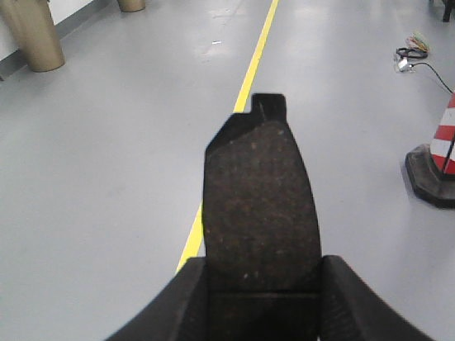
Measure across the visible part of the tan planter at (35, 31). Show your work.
Actual size ≈ 26.9 cm
Edge pixels: (15, 38), (54, 26)
Apparent size = √((54 - 15)² + (38 - 26)²) = 41 px
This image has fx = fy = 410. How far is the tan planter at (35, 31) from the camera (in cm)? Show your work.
Depth = focal length × actual size / apparent size = 410 × 26.9 / 41 = 269.0 cm
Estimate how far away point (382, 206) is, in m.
1.65
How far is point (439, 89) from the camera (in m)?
2.37
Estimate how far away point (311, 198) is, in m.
0.13
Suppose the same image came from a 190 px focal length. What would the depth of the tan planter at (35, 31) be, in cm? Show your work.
Depth = focal length × actual size / apparent size = 190 × 26.9 / 41 = 124.7 cm
